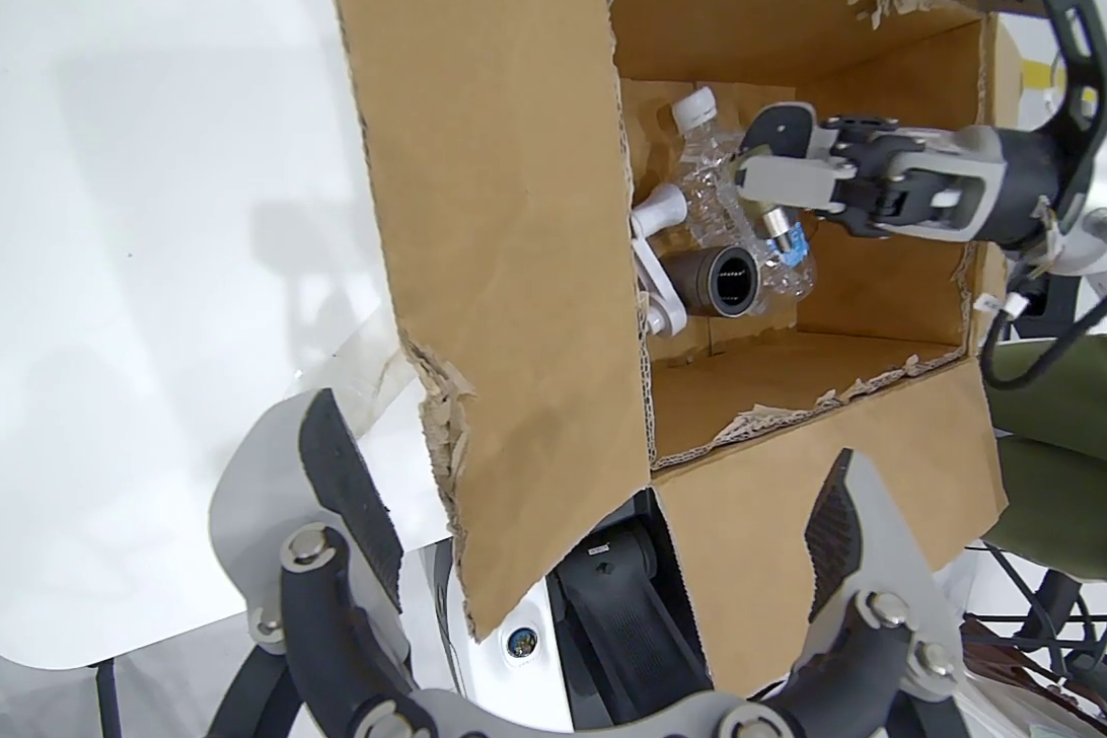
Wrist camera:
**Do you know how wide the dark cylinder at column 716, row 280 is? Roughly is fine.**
Roughly 0.06 m.

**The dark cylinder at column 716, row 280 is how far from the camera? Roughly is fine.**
Around 0.33 m.

